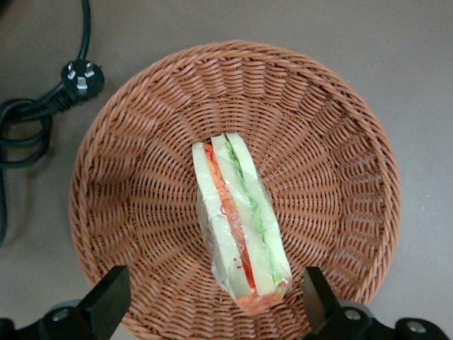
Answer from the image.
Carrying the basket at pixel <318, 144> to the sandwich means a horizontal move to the left in the frame.
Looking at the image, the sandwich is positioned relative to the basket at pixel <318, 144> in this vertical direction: down.
